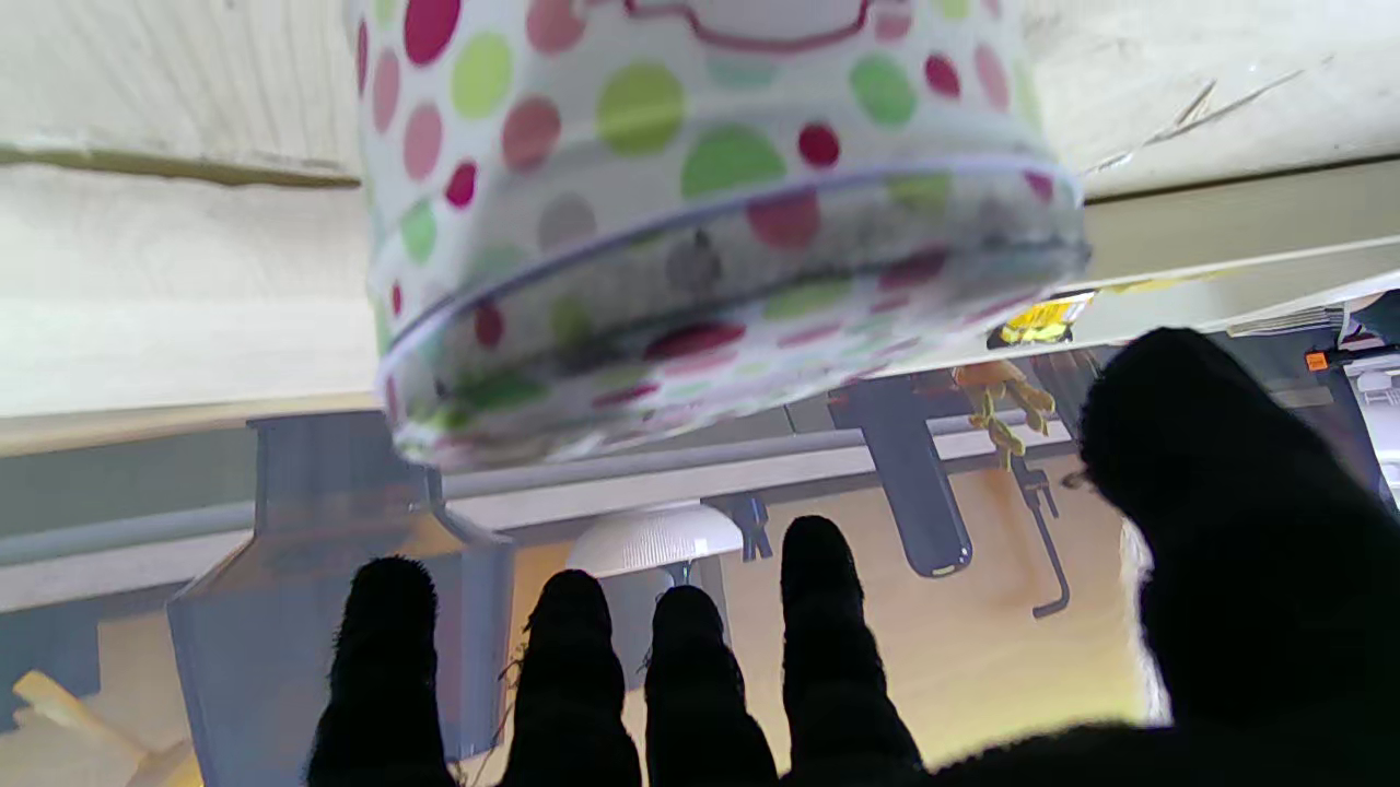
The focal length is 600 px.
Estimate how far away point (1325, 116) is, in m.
0.213
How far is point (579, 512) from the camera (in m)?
0.473
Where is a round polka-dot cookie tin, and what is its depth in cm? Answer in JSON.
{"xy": [716, 195], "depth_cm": 6.5}
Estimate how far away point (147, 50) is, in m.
0.111
